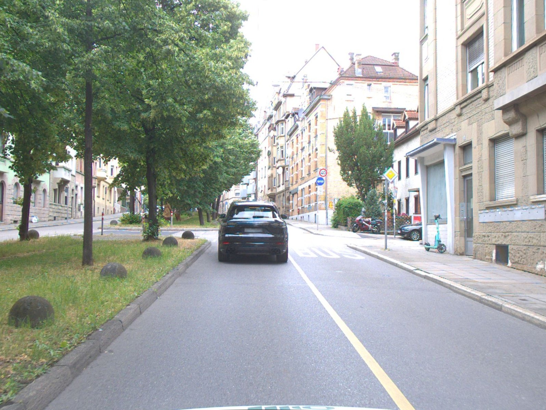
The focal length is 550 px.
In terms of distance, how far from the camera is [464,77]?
57.0 ft

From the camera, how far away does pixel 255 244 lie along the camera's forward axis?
14.4m

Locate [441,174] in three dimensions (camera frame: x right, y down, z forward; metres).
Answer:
(6.06, -1.06, 19.96)

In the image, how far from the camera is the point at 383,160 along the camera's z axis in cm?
4294

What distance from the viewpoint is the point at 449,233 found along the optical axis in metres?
18.9

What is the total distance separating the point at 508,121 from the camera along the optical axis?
14.1 m

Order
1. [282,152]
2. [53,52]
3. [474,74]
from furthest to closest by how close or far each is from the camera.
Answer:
[282,152]
[474,74]
[53,52]

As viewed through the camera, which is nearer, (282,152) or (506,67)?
(506,67)

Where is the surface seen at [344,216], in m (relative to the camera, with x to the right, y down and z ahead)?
(5.15, 0.77, 39.72)

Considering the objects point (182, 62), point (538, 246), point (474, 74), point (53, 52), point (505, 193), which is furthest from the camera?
point (474, 74)

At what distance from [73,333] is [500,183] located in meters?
13.1

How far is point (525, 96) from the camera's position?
42.5ft

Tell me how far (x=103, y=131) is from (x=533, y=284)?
45.9 ft

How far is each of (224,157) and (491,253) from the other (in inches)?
1040

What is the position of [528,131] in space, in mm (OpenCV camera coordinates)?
(6209, -1715, 13529)

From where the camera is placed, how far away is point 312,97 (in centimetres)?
5803

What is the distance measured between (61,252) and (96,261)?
2.53 m

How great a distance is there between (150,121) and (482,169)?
10.3m

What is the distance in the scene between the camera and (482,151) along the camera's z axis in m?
16.3

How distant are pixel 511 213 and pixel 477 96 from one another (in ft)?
12.6

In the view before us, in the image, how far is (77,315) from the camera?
6801 mm

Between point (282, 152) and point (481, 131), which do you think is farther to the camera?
point (282, 152)

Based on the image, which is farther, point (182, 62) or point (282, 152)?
point (282, 152)
